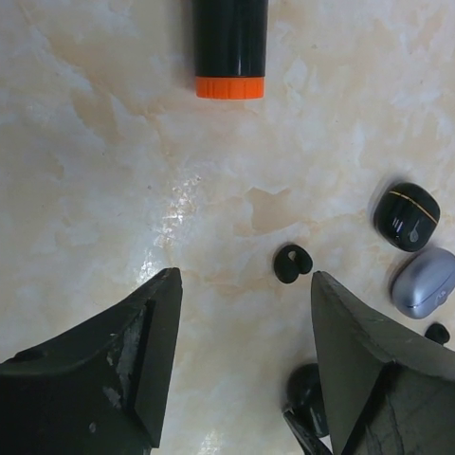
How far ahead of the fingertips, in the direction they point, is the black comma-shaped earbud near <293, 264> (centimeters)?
6.8
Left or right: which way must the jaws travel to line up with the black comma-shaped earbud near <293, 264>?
right
